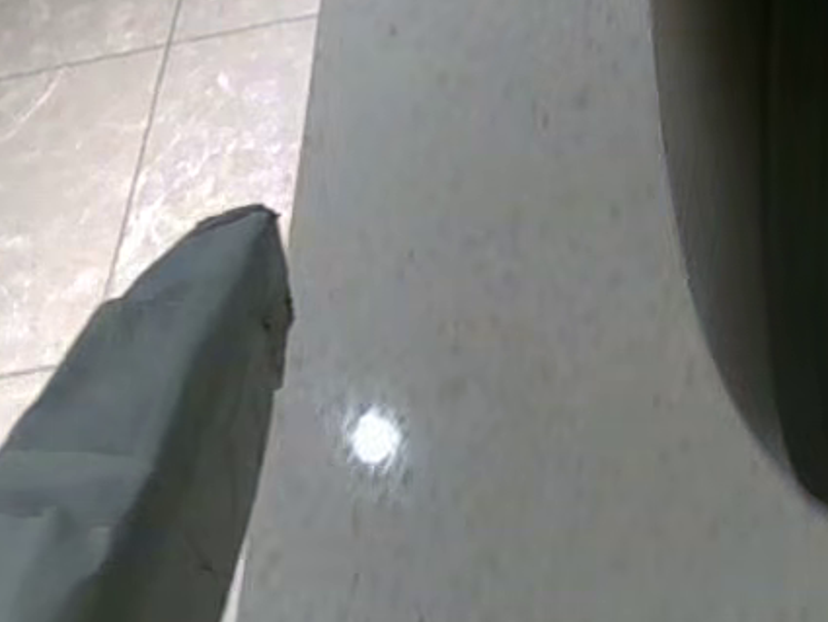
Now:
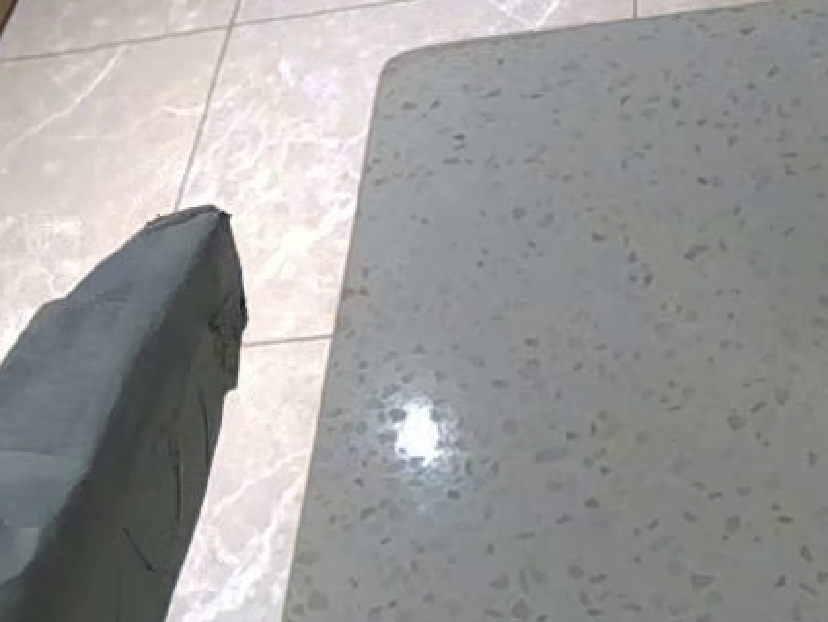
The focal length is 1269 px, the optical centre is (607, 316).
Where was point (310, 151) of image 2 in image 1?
[253, 157]
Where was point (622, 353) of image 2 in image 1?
[529, 177]
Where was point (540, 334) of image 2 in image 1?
[464, 169]
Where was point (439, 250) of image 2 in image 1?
[379, 117]
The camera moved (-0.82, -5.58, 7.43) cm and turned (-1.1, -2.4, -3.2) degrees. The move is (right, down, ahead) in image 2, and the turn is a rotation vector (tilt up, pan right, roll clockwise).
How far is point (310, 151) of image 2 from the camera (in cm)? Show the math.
In image 1: (253, 157)
Lens distortion: small
Without the rotation = (253, 157) rotated by (1.1, 2.4, 3.2) degrees = (319, 116)
Parallax in y = 116 − 151 = -35 px
Pixels from centre = 116 − 316 = -200 px
Depth = (focal length × move down − pixels from centre × move ahead) ÷ parallax = (1269 × (-5.58) − (-200) × 7.43) ÷ (-35) = (-7081.02 − (-1486)) ÷ (-35) = -5595.02 ÷ (-35) = 159.9 cm
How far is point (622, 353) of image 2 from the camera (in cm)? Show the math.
In image 1: (529, 177)
Lens distortion: small
Without the rotation = (529, 177) rotated by (1.1, 2.4, 3.2) degrees = (591, 150)
Parallax in y = 150 − 353 = -203 px
Pixels from centre = 150 − 316 = -166 px
Depth = (focal length × move down − pixels from centre × move ahead) ÷ parallax = (1269 × (-5.58) − (-166) × 7.43) ÷ (-203) = (-7081.02 − (-1233.38)) ÷ (-203) = -5847.64 ÷ (-203) = 28.8 cm
